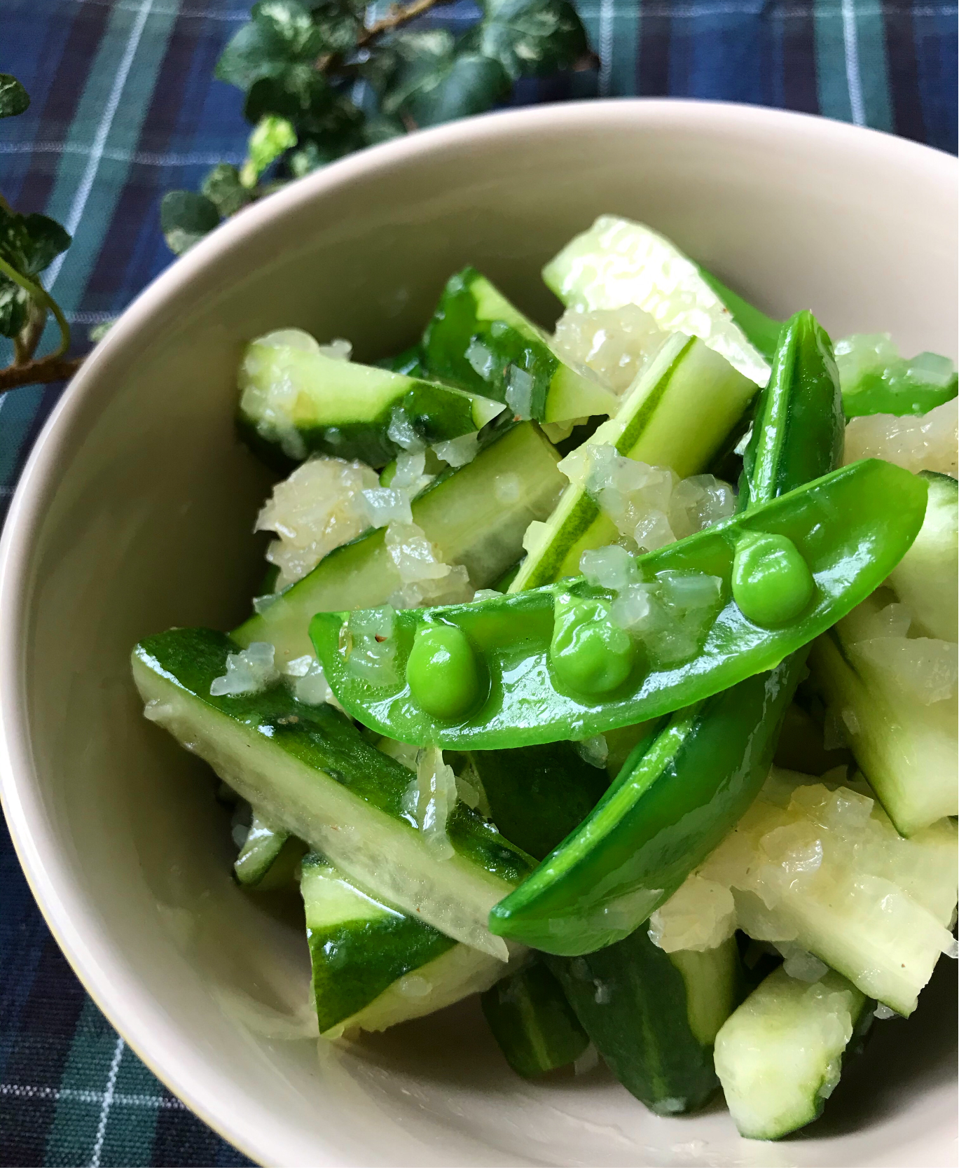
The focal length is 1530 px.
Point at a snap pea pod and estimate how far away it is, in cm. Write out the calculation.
Position in the image: (719, 722)
Edge pixels: (590, 944), (829, 348)
Apparent span = √((829 − 590)² + (944 − 348)²) = 642 px
Actual span ≈ 6.4 cm
Depth = focal length × actual span ÷ apparent span = 1530 × 6.4 ÷ 642 = 15.3 cm
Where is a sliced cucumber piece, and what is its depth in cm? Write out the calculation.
Position in the image: (330, 786)
Edge pixels: (136, 646), (505, 947)
Apparent span = √((505 − 136)² + (947 − 646)²) = 476 px
Actual span ≈ 5.3 cm
Depth = focal length × actual span ÷ apparent span = 1530 × 5.3 ÷ 476 = 17.0 cm
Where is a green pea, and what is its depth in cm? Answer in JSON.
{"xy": [443, 671], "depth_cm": 15.4}
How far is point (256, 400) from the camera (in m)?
0.195
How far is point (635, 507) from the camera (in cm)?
16.5
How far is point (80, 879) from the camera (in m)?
0.160
